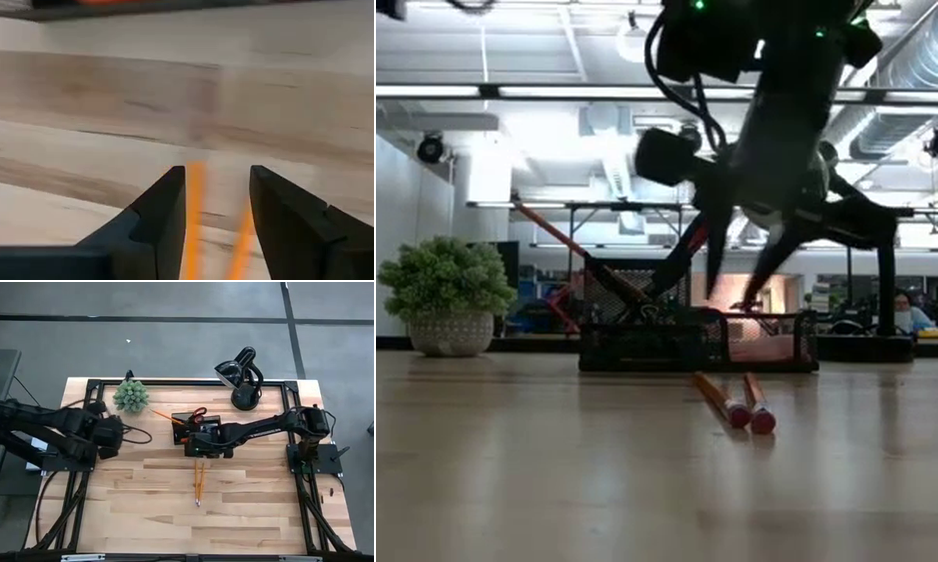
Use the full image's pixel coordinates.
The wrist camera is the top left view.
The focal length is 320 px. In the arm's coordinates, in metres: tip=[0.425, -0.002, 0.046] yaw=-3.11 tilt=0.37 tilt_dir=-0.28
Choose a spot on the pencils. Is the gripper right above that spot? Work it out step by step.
Pencils: at (195, 210)
Going straight down, the gripper lands at: (250, 136)
Offset right in the image ≈ -0.026 m
Offset up in the image ≈ -0.044 m
Image right, in the arm's axes = (cos(yaw), sin(yaw)) = (cos(-3.11), sin(-3.11)) = (-1.000, -0.032)
Image up, in the arm's axes = (-sin(yaw), cos(yaw)) = (0.032, -1.000)
Move = offset right * image right + offset up * image up = -0.026 * (-1.000, -0.032) + (-0.044) * (0.032, -1.000) = (0.025, 0.045) m
New position = tip + move = (0.425, -0.002) + (0.025, 0.045) = (0.450, 0.043) m
Length of the move = sqrt(0.025^2 + 0.045^2) = 0.051 m
Lined up (within 0.02 m)? 0.051 >= 0.02, so no
